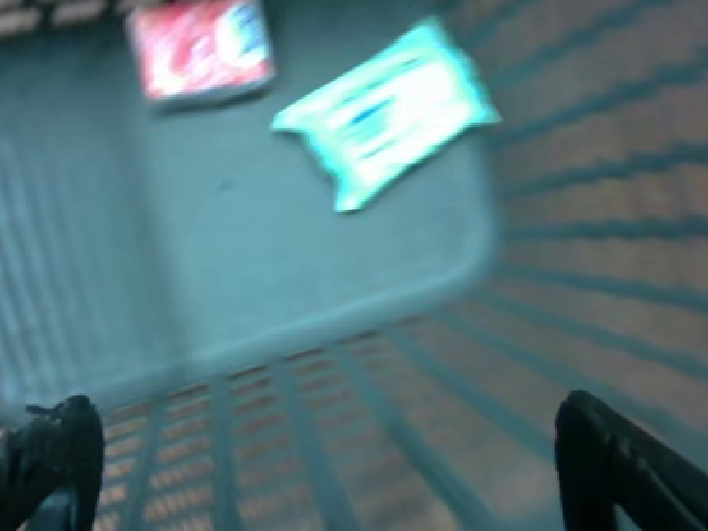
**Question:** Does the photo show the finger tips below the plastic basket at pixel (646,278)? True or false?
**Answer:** True.

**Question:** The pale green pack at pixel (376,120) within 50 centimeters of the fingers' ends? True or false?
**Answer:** True.

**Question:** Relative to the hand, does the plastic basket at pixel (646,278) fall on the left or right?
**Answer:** right

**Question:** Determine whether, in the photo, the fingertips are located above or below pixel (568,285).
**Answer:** Below.

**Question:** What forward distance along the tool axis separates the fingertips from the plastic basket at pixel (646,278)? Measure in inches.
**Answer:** 5.9

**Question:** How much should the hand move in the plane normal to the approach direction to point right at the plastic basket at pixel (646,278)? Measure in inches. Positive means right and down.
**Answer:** 5.8, 2.3

